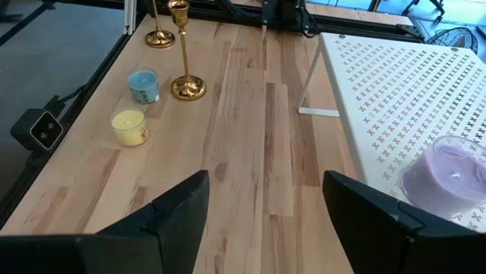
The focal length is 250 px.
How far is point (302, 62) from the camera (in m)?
0.57
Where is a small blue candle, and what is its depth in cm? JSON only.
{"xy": [142, 77], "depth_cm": 43.2}
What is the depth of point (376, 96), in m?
0.28
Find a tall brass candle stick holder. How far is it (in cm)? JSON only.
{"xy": [187, 86], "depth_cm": 46.2}
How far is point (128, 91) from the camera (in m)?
0.46
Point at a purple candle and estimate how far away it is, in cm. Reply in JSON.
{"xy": [444, 176], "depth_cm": 17.5}
